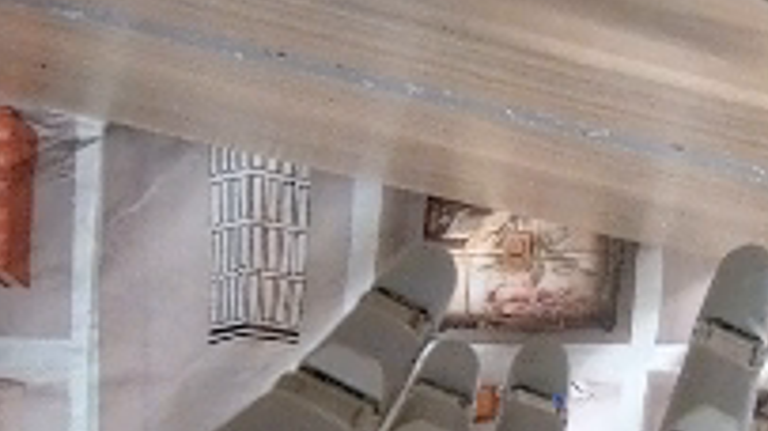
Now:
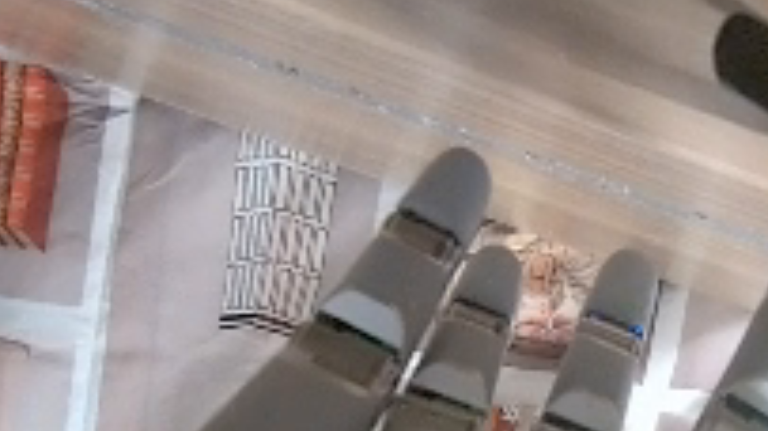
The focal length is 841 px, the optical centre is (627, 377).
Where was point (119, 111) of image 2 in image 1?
[87, 141]
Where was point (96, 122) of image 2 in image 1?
[66, 155]
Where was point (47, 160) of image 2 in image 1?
[21, 197]
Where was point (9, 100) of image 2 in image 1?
out of view
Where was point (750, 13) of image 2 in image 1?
out of view
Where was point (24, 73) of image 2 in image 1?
out of view
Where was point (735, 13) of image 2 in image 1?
out of view
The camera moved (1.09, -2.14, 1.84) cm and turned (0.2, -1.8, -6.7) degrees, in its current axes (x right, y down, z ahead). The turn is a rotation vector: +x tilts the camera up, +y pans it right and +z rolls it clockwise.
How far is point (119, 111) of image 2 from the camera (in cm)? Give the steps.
In image 1: (87, 141)
Lens distortion: small, but non-square pixels can throw off triangulation
Depth by eye ≈ 54.0 cm
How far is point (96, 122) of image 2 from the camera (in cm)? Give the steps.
In image 1: (66, 155)
Lens distortion: small, but non-square pixels can throw off triangulation
Depth by eye ≈ 54.1 cm
